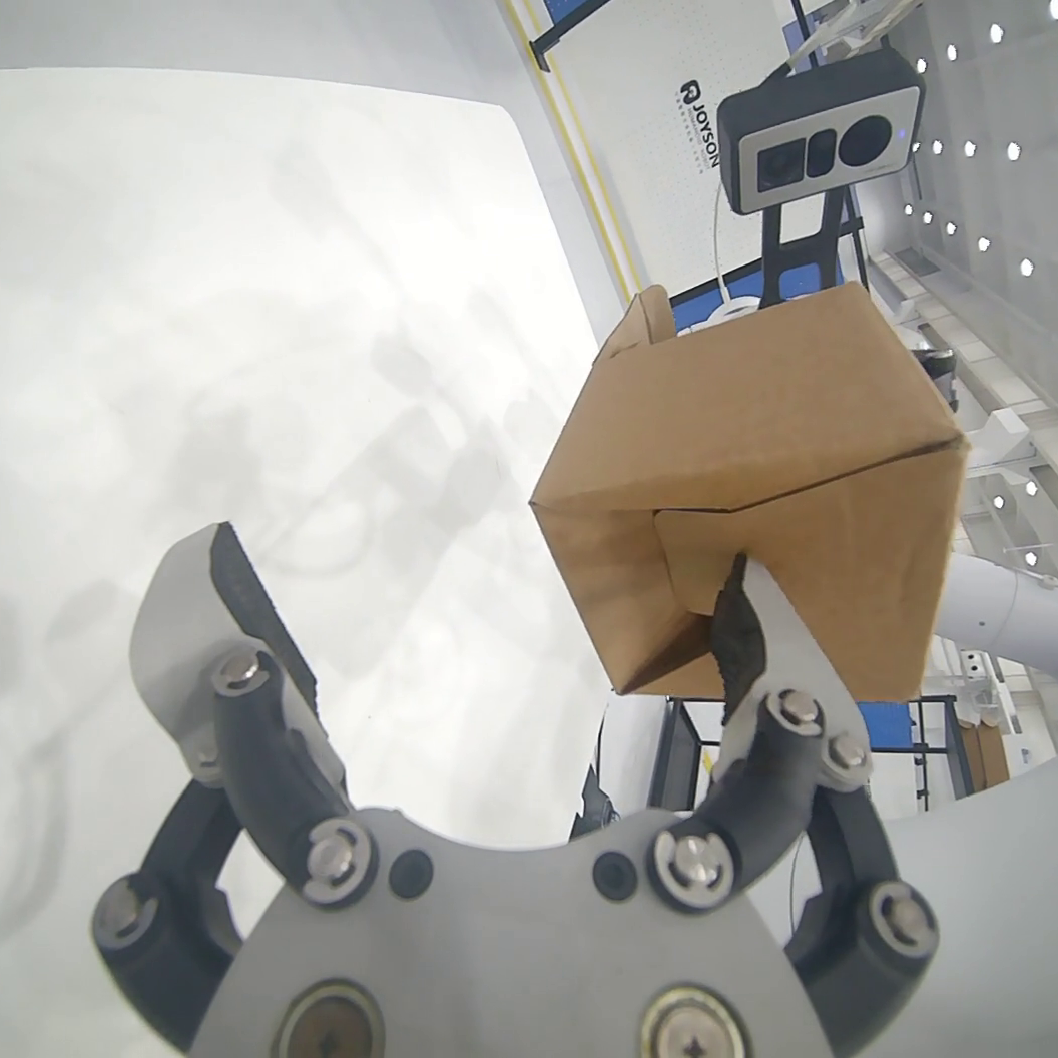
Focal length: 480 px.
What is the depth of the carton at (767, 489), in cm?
9.6
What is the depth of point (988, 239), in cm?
443.6
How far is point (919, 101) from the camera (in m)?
0.147
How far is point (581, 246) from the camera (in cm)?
233.8
